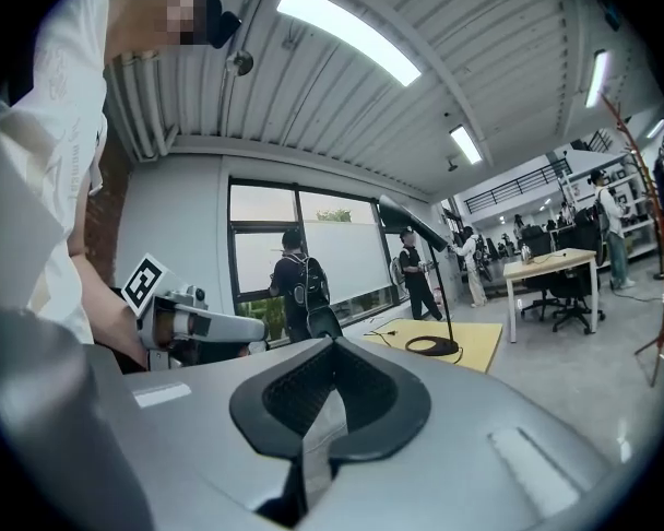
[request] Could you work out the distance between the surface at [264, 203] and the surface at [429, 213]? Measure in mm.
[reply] approx 4088 millimetres
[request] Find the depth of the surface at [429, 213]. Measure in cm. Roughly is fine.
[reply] I'd say 401 centimetres.
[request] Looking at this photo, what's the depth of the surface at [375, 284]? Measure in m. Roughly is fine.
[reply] Somewhere near 2.83 metres.
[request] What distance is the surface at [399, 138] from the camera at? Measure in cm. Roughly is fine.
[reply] Approximately 198 centimetres.
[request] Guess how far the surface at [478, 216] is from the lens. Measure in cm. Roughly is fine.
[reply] Roughly 471 centimetres from the viewpoint.
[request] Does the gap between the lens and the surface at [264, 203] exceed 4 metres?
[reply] no
